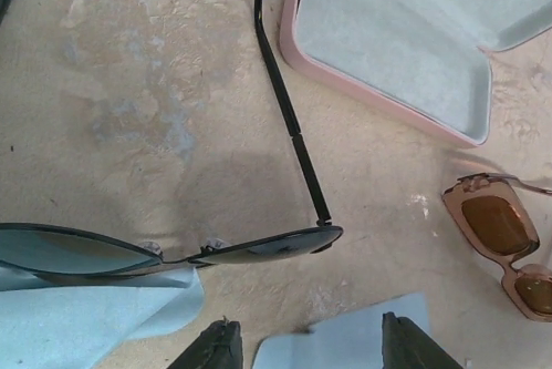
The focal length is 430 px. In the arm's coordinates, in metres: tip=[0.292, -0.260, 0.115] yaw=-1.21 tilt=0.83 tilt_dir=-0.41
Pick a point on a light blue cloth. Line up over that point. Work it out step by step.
Light blue cloth: pixel (27, 336)
Spot straight below the gripper: (172, 298)
Error right in the picture ≈ -0.047 m
Error up in the picture ≈ -0.011 m
Picture right, in the arm's axes = (cos(yaw), sin(yaw)) = (cos(-1.21), sin(-1.21)) = (0.353, -0.936)
Picture up, in the arm's axes = (-sin(yaw), cos(yaw)) = (0.936, 0.353)
Move = error right × picture right + error up × picture up = -0.047 × (0.353, -0.936) + (-0.011) × (0.936, 0.353) = (-0.027, 0.040) m
Goal = tip + move = (0.292, -0.260) + (-0.027, 0.040) = (0.265, -0.220) m
Length of the move = √((-0.027)² + 0.040²) = 0.048 m
Lined up before the move (within 0.02 m)? 0.048 ≥ 0.02, so no
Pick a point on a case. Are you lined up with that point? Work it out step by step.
Case: pixel (397, 7)
Spot straight below the gripper: (172, 298)
Error right in the picture ≈ 0.143 m
Error up in the picture ≈ 0.167 m
Picture right, in the arm's axes = (cos(yaw), sin(yaw)) = (cos(-1.21), sin(-1.21)) = (0.353, -0.936)
Picture up, in the arm's axes = (-sin(yaw), cos(yaw)) = (0.936, 0.353)
Move = error right × picture right + error up × picture up = 0.143 × (0.353, -0.936) + 0.167 × (0.936, 0.353) = (0.207, -0.075) m
Goal = tip + move = (0.292, -0.260) + (0.207, -0.075) = (0.499, -0.335) m
Length of the move = √(0.207² + (-0.075)²) = 0.220 m
Lined up (within 0.02 m)? 0.220 ≥ 0.02, so no
